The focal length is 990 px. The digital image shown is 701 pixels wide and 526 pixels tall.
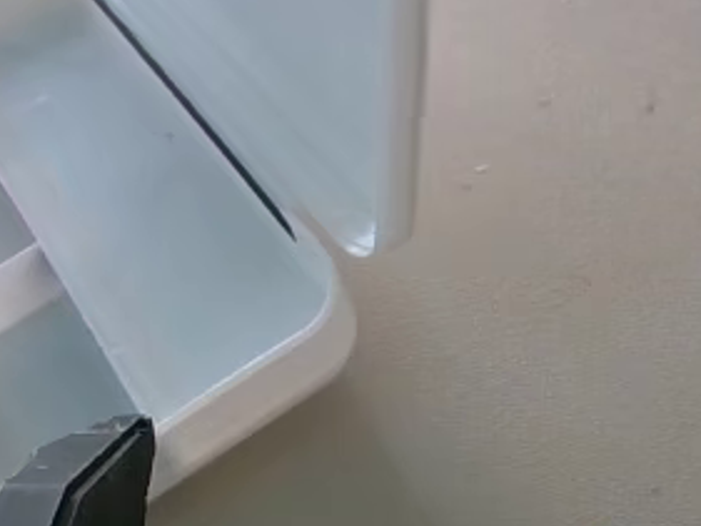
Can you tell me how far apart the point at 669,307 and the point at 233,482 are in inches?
3.90

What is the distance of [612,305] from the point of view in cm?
21.2

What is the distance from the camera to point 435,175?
0.25 meters

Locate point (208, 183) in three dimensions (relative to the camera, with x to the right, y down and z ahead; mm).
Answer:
(-35, -19, 246)

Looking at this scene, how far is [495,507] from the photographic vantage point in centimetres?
18.4

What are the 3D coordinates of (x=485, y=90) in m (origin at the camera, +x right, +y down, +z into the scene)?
(0.035, -0.044, 0.261)

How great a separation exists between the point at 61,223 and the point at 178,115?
42mm

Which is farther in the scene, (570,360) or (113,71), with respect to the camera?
(113,71)

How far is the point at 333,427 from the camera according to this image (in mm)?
204

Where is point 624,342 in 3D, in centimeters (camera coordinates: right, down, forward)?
(5.7, 1.7, 20.5)

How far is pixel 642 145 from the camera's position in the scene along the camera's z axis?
0.789ft

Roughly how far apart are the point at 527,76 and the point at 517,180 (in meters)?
0.04

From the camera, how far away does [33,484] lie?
0.10 m

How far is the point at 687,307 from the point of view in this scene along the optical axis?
8.19 inches

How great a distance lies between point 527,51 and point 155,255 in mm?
112

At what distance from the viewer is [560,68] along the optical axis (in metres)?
0.26

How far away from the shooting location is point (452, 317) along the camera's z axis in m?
0.22

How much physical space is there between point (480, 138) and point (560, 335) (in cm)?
6.3

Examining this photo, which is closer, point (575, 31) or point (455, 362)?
point (455, 362)

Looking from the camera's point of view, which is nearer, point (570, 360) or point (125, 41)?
point (570, 360)

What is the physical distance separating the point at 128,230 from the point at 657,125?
0.13 m
